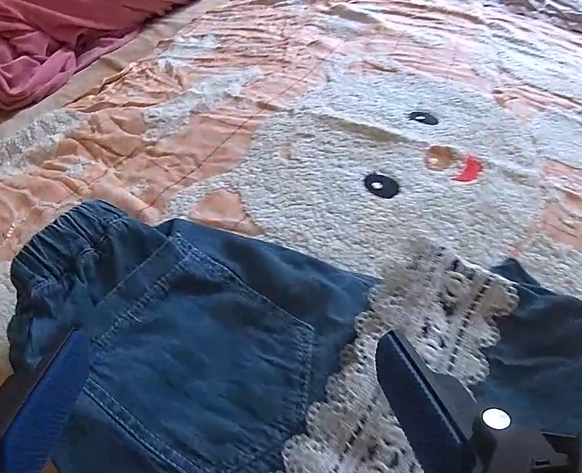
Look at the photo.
### Guess how far the pants at (210, 386) is from the lens. Answer in cm.
18.7 cm

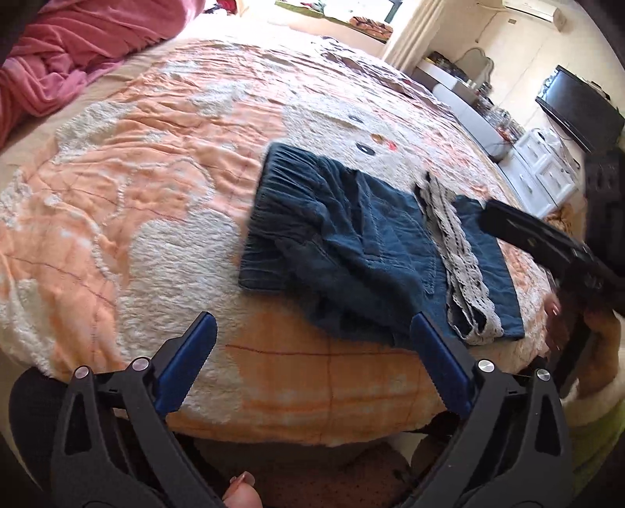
### Guess how far the point at (288, 383) is from the lens. Answer in cm.
13.3 cm

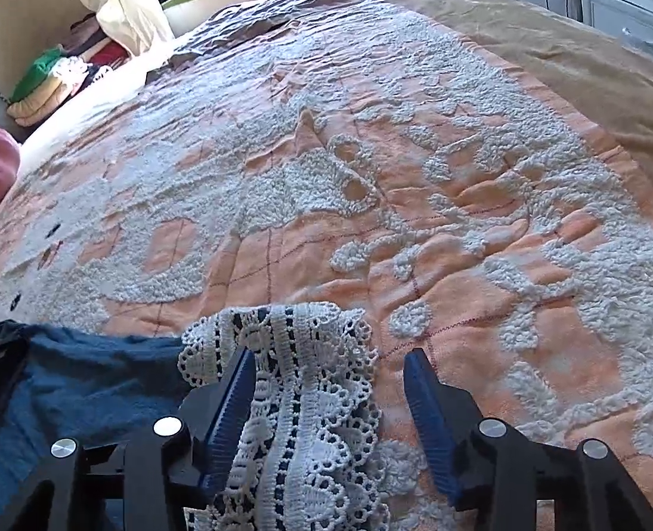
### Guess how far the point at (79, 59) is from the lens. Answer in cm.
162.7 cm

